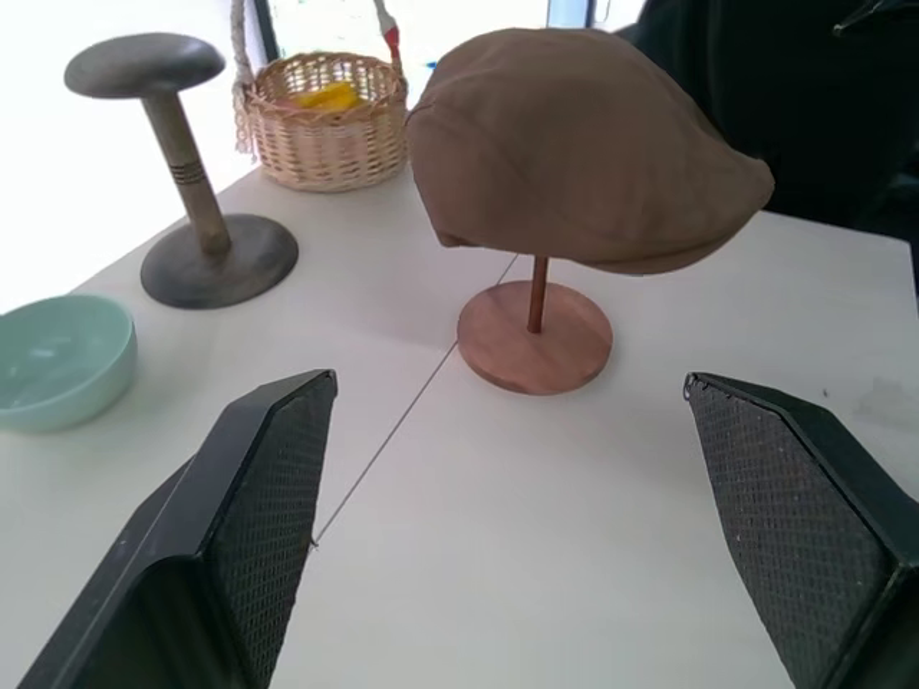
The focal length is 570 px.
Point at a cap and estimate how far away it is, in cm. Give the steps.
Position in the image: (590, 142)
Opposite edges: (408, 120), (771, 177)
Apparent size = sqrt((771 - 408)^2 + (177 - 120)^2) = 367 px
Actual size: about 20.4 cm
Distance = focal length * actual size / apparent size = 570 * 20.4 / 367 = 31.7 cm
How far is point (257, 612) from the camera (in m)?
0.07
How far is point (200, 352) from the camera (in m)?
0.49
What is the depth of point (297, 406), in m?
0.08
